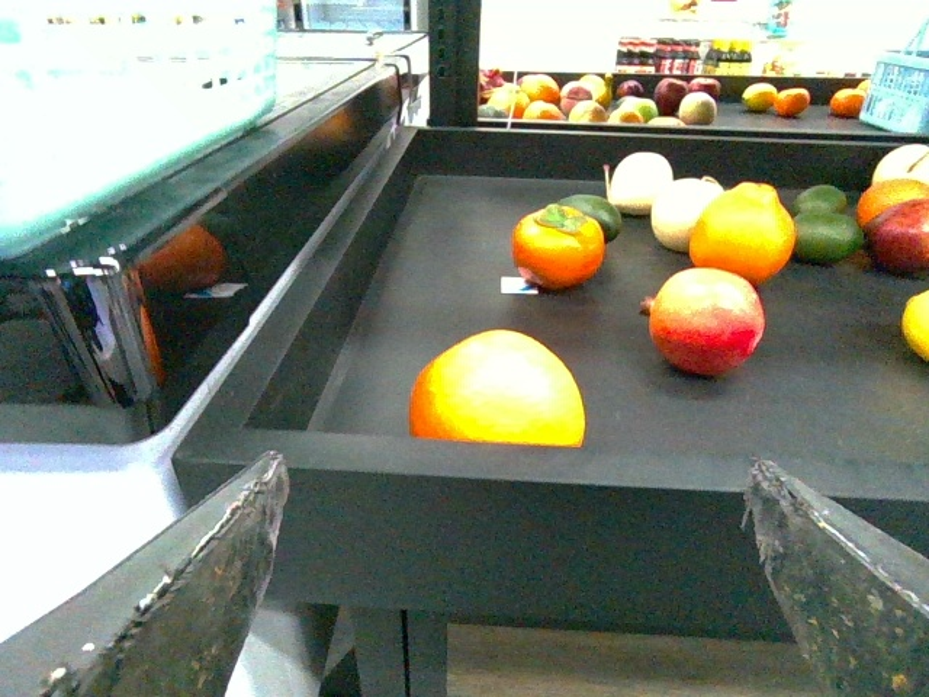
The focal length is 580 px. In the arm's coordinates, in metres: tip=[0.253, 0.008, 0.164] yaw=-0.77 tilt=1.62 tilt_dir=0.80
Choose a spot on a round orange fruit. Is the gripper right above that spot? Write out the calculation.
Round orange fruit: at (497, 386)
Where the gripper would land: below the image
Error right in the image ≈ 0.010 m
Error up in the image ≈ 0.169 m
Image right, in the arm's axes = (cos(yaw), sin(yaw)) = (cos(-0.77), sin(-0.77)) = (0.718, -0.696)
Image up, in the arm's axes = (-sin(yaw), cos(yaw)) = (0.696, 0.718)
Move = error right × image right + error up × image up = 0.010 × (0.718, -0.696) + 0.169 × (0.696, 0.718) = (0.125, 0.114) m
New position = tip + move = (0.253, 0.008) + (0.125, 0.114) = (0.378, 0.122) m
Length of the move = √(0.125² + 0.114²) = 0.169 m
Lined up (within 0.02 m)? 0.169 ≥ 0.02, so no
